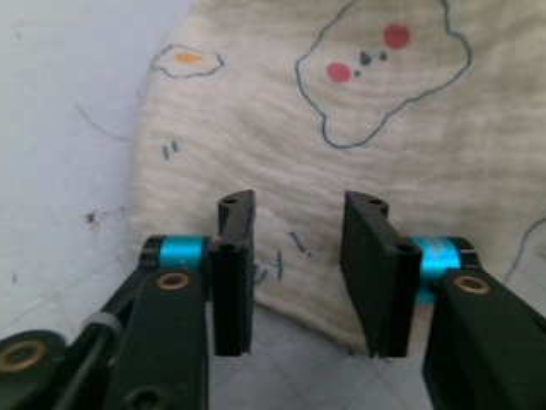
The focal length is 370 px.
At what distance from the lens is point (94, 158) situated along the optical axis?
0.13 meters

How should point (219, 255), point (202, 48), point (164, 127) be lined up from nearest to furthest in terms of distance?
point (219, 255), point (164, 127), point (202, 48)

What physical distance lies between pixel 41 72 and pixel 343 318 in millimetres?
155

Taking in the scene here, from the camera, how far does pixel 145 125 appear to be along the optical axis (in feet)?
0.41

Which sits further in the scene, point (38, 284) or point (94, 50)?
point (94, 50)

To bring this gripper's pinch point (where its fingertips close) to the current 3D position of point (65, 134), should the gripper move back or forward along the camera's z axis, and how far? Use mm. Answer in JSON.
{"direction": "forward", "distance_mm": 22}

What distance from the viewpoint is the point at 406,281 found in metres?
0.07

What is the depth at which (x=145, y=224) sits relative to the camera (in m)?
0.11

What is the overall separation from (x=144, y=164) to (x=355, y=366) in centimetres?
8.5

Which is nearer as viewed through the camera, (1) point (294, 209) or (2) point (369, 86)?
(1) point (294, 209)

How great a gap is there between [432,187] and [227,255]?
66 mm

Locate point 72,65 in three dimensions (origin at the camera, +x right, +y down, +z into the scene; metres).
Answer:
(-0.087, -0.060, 0.157)

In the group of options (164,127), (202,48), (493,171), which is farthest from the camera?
(202,48)

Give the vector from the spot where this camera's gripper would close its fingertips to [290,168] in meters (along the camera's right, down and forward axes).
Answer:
(-0.001, -0.019, 0.003)

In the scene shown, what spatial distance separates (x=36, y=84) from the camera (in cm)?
14.9

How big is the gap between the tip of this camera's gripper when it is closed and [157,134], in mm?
55

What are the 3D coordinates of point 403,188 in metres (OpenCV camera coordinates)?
(0.038, -0.005, 0.110)

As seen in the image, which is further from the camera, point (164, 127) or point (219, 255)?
point (164, 127)

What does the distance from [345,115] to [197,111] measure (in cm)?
5.3

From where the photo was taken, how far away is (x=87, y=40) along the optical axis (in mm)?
167

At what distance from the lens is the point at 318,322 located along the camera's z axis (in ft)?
0.34

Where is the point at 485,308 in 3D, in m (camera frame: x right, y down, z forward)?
(0.036, 0.017, 0.063)

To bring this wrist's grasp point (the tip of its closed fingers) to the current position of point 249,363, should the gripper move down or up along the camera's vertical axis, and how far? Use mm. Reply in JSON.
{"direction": "down", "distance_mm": 34}

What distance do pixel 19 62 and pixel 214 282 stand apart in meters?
0.15

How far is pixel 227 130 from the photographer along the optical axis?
0.414 ft

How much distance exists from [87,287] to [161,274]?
0.160ft

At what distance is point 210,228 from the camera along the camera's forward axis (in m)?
0.10
